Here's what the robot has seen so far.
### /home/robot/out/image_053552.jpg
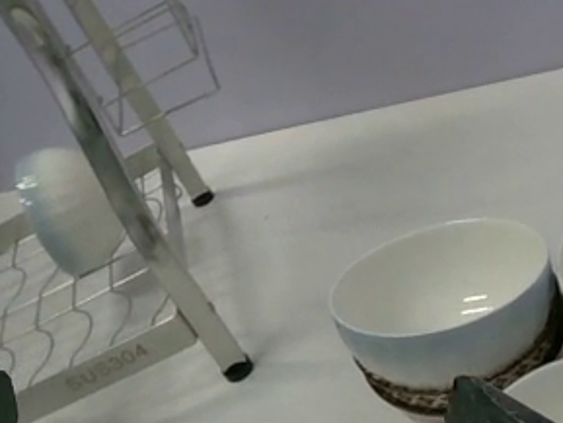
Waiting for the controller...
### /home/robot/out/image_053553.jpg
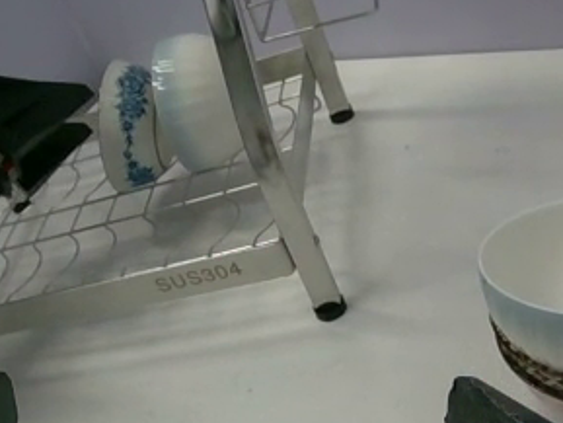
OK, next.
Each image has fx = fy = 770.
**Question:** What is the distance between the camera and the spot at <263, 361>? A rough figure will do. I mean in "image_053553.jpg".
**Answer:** The depth is 538 millimetres.

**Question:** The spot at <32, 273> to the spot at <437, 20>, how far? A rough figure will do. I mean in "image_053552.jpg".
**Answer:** Just about 490 millimetres.

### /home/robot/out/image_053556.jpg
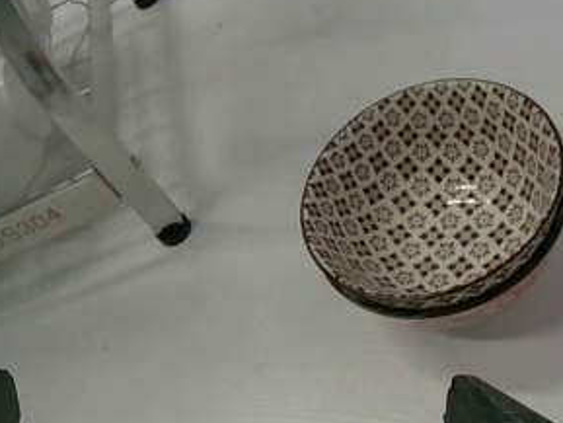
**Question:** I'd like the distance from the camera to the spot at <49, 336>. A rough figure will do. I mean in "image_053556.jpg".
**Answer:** The depth is 488 millimetres.

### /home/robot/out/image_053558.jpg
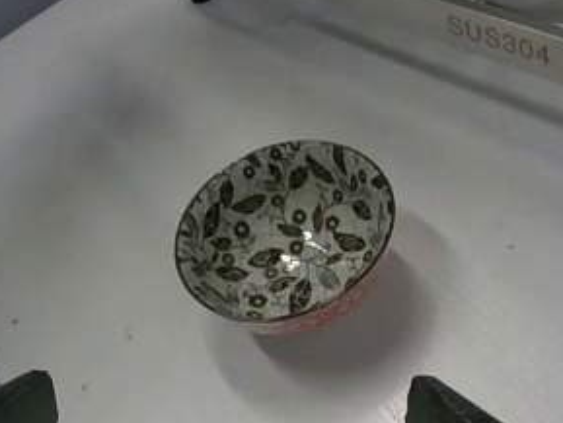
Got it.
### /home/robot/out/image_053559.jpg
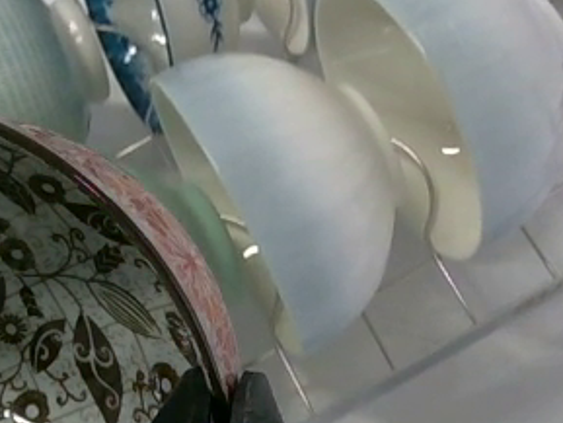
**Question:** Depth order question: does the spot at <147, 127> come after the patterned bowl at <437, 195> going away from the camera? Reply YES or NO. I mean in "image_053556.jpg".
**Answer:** YES

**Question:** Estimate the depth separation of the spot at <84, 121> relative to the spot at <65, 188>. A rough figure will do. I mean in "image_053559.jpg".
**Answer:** My estimate is 177 millimetres.

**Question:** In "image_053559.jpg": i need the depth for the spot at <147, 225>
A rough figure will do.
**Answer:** Roughly 139 millimetres.

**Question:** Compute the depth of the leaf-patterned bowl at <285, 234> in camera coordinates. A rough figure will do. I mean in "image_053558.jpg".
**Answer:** 450 millimetres, roughly.

